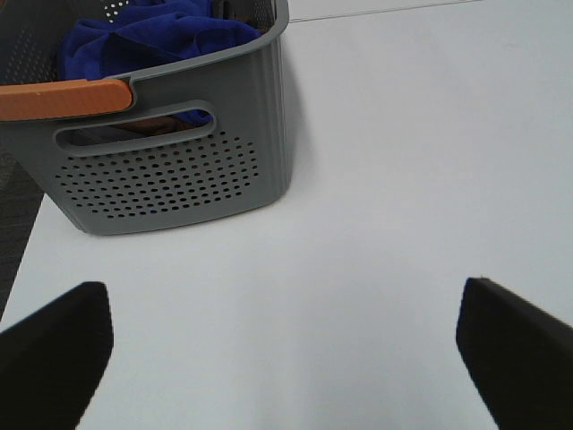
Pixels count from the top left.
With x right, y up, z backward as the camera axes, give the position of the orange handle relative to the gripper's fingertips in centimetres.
(-14.0, 9.7, -17.9)
